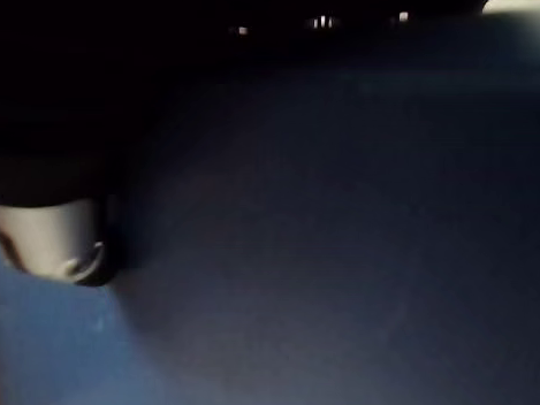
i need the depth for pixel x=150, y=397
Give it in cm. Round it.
9cm
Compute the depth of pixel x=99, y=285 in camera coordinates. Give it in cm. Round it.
9cm
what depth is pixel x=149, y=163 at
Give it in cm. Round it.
7cm
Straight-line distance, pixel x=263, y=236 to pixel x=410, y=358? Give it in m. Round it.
0.03m
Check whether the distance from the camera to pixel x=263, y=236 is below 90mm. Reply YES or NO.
YES
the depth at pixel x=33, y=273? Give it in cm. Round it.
8cm
